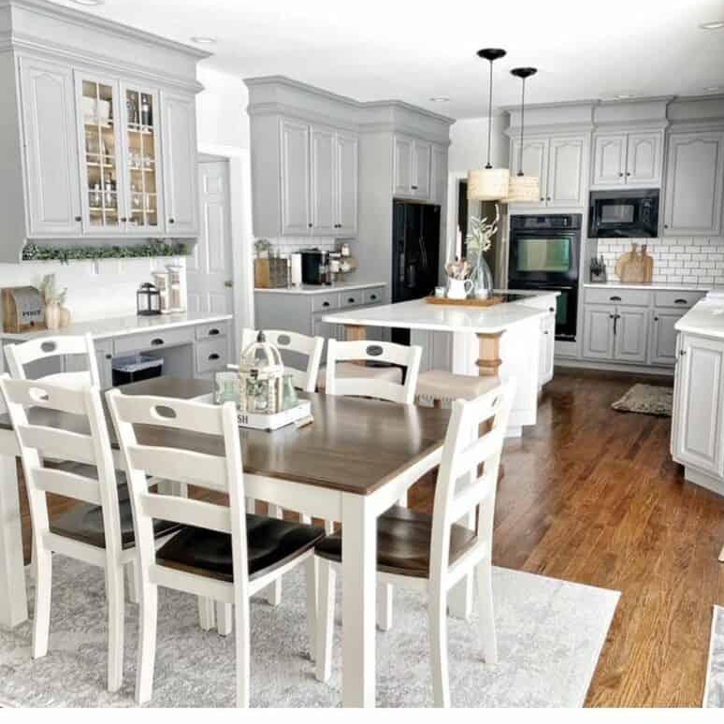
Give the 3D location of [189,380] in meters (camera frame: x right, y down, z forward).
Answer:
(-0.70, 0.07, 3.08)

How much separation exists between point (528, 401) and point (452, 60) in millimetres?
2523

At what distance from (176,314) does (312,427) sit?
315 cm

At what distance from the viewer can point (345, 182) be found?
702cm

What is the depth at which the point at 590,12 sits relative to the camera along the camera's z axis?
13.6 ft

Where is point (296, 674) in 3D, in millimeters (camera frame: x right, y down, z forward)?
(-202, 975, 2373)

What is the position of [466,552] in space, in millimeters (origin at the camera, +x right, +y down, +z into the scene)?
(307, 558, 2220)

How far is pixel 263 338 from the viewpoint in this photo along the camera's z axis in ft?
9.94

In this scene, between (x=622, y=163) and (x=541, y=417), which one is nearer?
(x=541, y=417)

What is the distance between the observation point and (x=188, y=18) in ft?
14.3

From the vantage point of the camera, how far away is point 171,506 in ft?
6.84

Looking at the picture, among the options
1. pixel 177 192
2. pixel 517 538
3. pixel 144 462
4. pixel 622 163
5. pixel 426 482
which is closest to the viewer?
pixel 144 462

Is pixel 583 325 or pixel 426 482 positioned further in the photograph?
pixel 583 325

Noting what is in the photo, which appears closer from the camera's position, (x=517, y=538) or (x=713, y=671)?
(x=713, y=671)

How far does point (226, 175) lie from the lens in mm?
6161

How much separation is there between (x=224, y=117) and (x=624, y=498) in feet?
13.5

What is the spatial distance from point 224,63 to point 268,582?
440 centimetres

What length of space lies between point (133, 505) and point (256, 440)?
1.29 feet

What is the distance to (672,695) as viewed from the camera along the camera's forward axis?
7.30 feet

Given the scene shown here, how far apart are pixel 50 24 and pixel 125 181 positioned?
0.98 metres

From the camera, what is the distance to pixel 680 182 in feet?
22.9

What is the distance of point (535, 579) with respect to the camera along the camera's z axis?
9.79 ft

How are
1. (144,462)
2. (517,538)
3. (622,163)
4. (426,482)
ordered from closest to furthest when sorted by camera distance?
(144,462)
(517,538)
(426,482)
(622,163)
